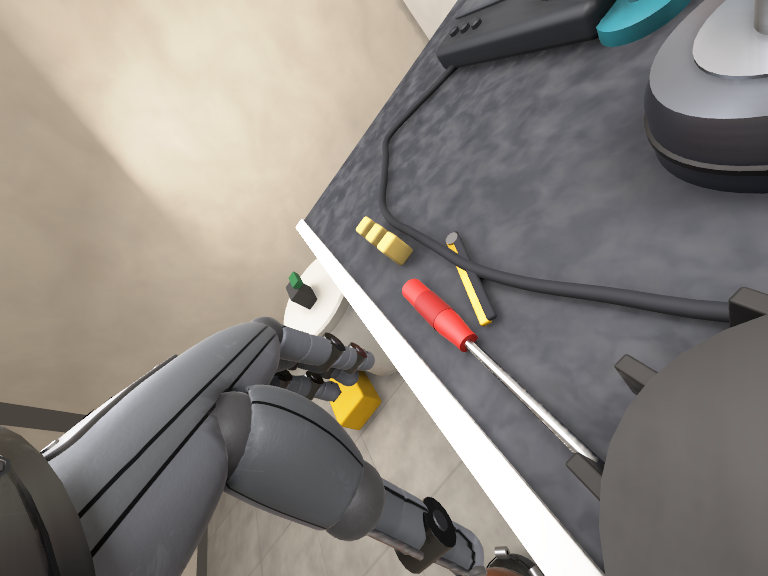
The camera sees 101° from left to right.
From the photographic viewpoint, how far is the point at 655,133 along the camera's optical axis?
28.5cm

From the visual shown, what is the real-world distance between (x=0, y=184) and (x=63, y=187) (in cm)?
23.9

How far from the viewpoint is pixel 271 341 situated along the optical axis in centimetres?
10.2

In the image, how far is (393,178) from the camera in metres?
0.690

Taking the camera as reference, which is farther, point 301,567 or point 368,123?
point 368,123

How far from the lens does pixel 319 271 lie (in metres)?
1.480

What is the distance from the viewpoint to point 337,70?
2.010m

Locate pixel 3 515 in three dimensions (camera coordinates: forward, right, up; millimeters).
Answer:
(33, -40, -24)

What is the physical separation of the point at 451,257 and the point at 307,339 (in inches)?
13.33

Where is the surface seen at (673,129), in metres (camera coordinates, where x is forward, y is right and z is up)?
(0.259, 0.239, 0.131)

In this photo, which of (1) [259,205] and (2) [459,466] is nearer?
(2) [459,466]

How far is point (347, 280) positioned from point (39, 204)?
6.974ft

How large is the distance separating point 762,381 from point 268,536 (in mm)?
2189

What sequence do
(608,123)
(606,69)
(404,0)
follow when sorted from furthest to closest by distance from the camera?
(404,0) > (606,69) > (608,123)

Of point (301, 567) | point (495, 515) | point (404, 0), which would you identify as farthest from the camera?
point (404, 0)

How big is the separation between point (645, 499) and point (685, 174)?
28.1cm

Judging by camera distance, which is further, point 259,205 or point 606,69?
point 259,205

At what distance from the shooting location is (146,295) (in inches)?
82.80

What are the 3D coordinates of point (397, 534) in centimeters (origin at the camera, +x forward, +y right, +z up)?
(8.7, 0.4, -6.8)

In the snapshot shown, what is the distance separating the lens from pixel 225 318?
2.404 meters

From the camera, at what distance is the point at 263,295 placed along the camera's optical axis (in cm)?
245.5

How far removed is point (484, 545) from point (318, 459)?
1.265 m

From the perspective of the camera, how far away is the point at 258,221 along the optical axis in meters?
2.202
